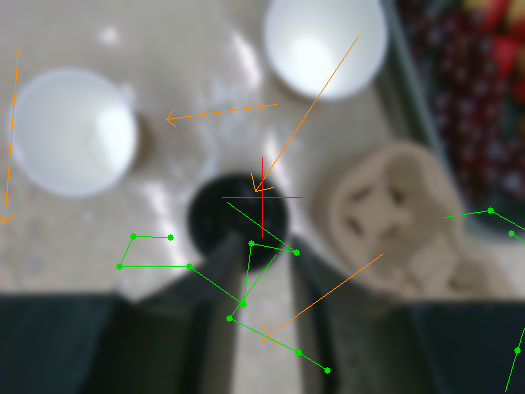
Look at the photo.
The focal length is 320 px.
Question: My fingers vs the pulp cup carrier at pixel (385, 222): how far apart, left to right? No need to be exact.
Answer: right by 110mm

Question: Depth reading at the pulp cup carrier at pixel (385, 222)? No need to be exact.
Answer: 299mm

